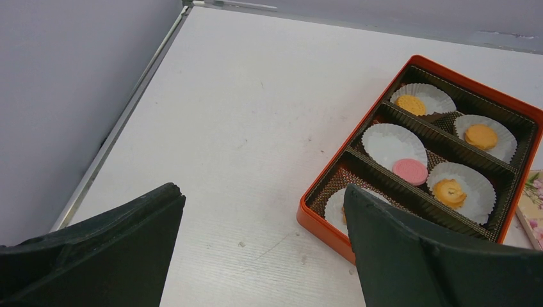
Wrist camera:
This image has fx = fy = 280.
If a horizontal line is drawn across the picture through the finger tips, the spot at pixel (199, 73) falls above it.
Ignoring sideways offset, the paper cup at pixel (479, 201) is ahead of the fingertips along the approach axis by 10 cm.
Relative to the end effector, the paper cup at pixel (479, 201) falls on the right.
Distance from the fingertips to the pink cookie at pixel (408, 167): 30 cm.
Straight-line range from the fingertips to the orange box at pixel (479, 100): 43 cm.
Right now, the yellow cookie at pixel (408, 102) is 38 cm from the gripper tips.
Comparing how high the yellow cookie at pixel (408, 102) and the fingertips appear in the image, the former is higher.
